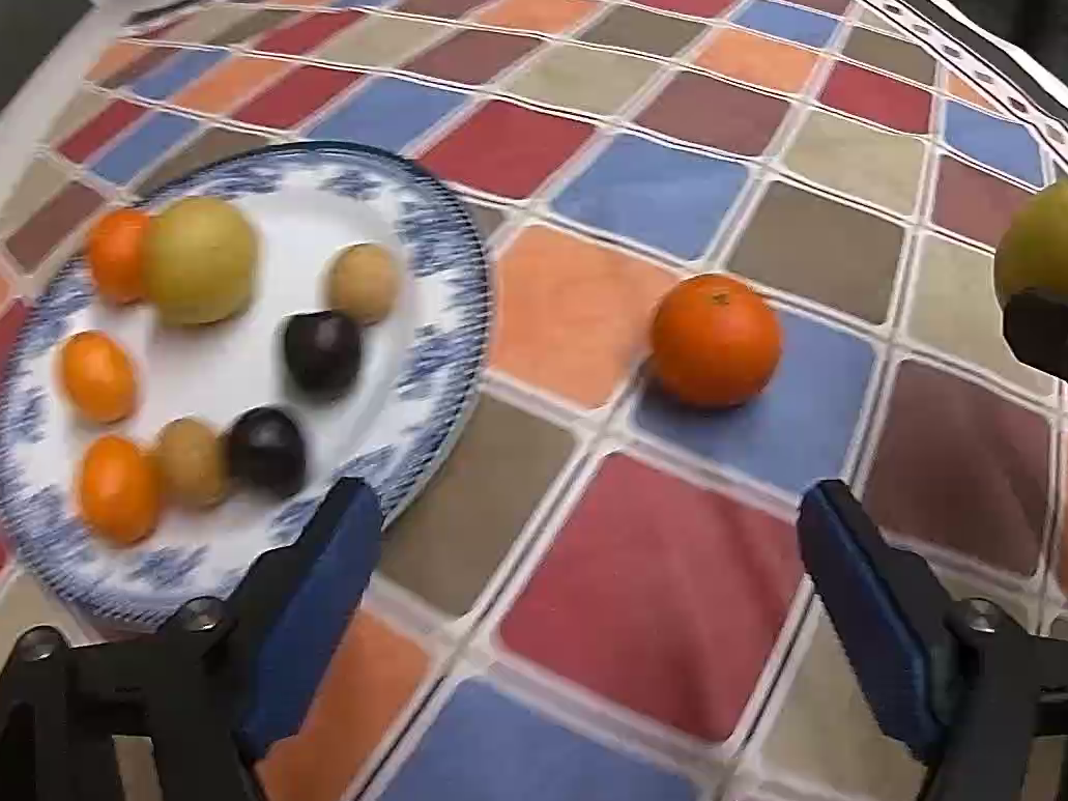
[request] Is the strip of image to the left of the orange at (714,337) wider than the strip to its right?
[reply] yes
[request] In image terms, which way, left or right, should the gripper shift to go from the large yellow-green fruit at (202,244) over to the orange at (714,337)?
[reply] right
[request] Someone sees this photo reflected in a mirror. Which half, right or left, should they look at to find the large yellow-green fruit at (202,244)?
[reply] right
